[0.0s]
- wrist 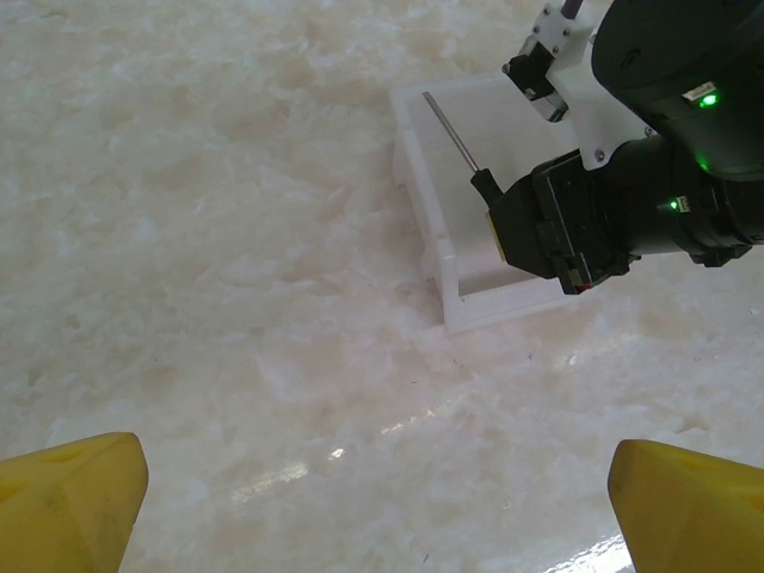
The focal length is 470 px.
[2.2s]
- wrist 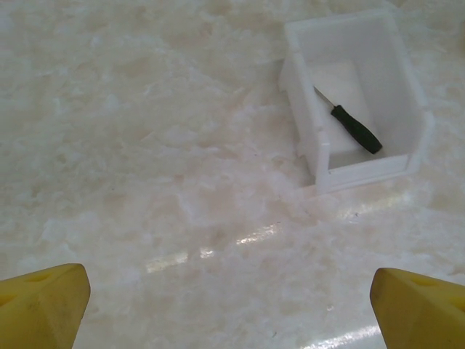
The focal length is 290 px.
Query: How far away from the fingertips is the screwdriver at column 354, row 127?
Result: 0.312 metres
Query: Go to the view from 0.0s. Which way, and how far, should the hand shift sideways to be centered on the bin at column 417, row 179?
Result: right: 0.027 metres
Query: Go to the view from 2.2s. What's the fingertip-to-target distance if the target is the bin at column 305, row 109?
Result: 0.242 metres
